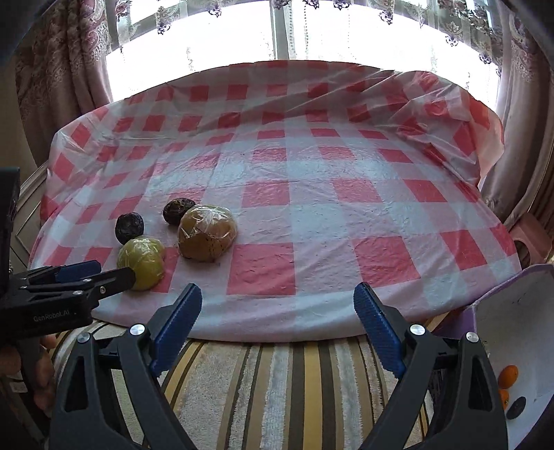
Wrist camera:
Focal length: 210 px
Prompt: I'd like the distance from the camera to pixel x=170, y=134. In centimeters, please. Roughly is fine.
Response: Around 47 cm.

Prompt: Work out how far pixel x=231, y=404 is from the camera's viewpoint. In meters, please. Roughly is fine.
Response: Around 0.09 m.

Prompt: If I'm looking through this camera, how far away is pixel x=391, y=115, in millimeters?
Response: Its depth is about 406 mm.

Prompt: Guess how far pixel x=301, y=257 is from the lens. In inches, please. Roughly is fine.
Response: Around 7 in.

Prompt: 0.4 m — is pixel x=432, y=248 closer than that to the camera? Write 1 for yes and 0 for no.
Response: 1

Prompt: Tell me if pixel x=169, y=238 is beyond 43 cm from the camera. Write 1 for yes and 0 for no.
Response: 0

